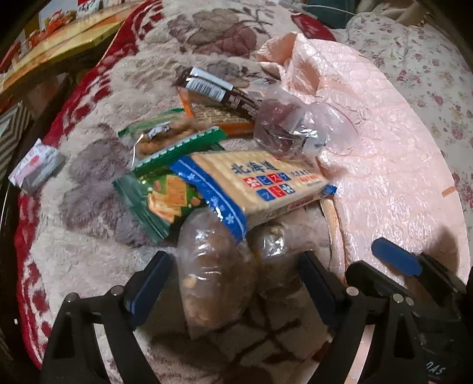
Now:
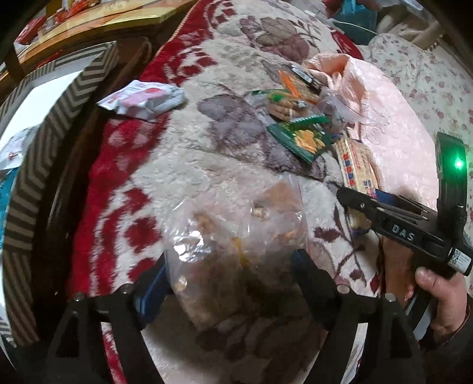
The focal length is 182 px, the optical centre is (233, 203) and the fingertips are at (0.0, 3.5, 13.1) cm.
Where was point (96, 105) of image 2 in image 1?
[8, 179]
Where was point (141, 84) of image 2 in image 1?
[32, 151]
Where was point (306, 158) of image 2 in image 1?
[159, 229]
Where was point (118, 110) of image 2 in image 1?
[17, 185]
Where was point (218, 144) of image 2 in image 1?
[67, 223]
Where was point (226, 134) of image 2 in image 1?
[72, 209]
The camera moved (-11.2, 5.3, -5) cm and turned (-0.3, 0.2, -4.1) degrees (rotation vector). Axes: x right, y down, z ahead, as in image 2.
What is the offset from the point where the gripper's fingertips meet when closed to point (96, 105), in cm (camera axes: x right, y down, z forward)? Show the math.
Same point in image 1: (8, 179)
Lens distortion: too large to triangulate
Depth by eye ≈ 12.5 cm
Right of the camera ≈ -14.1 cm
Down from the camera ≈ -10.1 cm
Offset = (right, down, depth) − fingertips = (-14.1, -10.1, 12.5) − (0.0, 3.5, 13.1) = (-14.1, -13.6, -0.6) cm
Is that point where the fingertips would close? no
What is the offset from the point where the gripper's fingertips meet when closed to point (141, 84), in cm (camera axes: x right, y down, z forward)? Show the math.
Same point in image 1: (32, 151)
Lens distortion: too large to triangulate
Depth by eye ≈ 14.0 cm
Right of the camera ≈ -9.5 cm
Down from the camera ≈ -12.4 cm
Offset = (right, down, depth) − fingertips = (-9.5, -12.4, 14.0) − (0.0, 3.5, 13.1) = (-9.5, -15.9, 0.9) cm
Is that point where the fingertips would close? no
